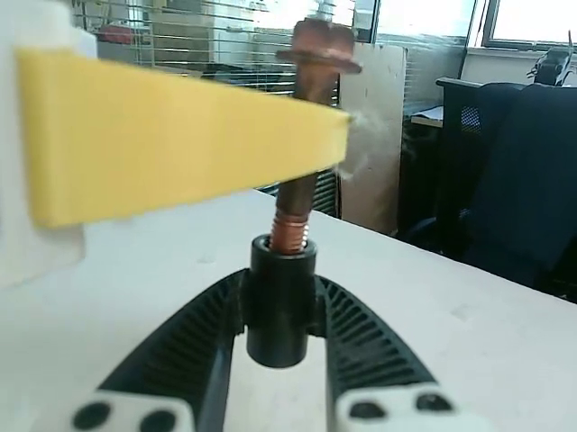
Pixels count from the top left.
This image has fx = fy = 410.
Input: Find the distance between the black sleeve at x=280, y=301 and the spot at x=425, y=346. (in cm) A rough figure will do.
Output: The 3D distance between the black sleeve at x=280, y=301 and the spot at x=425, y=346 comes to 26 centimetres.
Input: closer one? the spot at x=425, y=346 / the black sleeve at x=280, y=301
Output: Looking at the spot at x=425, y=346 and the black sleeve at x=280, y=301, the camera sits closer to the black sleeve at x=280, y=301.
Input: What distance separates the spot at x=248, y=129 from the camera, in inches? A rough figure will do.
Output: The z-distance from the camera to the spot at x=248, y=129 is 3 inches.
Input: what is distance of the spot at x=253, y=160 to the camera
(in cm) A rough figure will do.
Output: Relative to the camera, the spot at x=253, y=160 sits at a depth of 8 centimetres.
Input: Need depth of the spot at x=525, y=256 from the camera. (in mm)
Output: The spot at x=525, y=256 appears at a camera distance of 618 millimetres.
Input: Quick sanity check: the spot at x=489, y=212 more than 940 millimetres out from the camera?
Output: no
